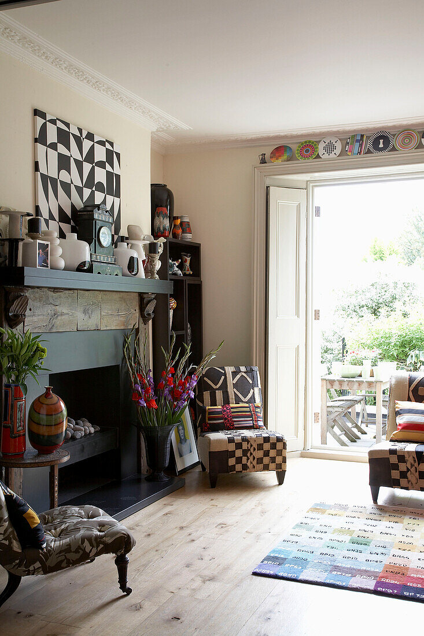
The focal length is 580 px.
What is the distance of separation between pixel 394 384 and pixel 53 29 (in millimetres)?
3211

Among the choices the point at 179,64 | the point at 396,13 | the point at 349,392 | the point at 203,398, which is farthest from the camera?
the point at 349,392

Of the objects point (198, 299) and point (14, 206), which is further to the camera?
point (198, 299)

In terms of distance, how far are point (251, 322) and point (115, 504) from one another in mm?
2117

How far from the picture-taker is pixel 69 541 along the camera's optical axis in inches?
94.5

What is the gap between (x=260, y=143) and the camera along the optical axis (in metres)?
5.12

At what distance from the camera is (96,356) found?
3.83 meters

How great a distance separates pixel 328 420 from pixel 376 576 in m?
2.71

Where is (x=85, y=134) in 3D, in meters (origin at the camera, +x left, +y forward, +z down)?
(0.83, 3.84, -1.21)

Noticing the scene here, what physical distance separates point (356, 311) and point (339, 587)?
13.9 ft

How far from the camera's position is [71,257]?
11.2 ft

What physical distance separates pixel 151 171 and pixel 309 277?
1713mm

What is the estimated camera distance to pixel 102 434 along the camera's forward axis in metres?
3.91

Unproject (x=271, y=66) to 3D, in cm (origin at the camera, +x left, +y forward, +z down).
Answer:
(-36, 354, -153)

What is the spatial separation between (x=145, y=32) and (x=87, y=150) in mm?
982

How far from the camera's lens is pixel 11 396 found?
2.84 metres

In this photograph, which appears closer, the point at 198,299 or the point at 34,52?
the point at 34,52

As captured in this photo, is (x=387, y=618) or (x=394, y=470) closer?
(x=387, y=618)

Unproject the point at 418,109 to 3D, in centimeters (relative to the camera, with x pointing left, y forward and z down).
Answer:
(-154, 435, -156)

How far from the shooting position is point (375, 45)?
10.6 feet

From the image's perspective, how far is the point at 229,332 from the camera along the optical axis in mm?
5305

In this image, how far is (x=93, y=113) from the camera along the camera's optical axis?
3980 millimetres

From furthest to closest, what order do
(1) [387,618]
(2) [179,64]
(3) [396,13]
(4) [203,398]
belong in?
(4) [203,398], (2) [179,64], (3) [396,13], (1) [387,618]
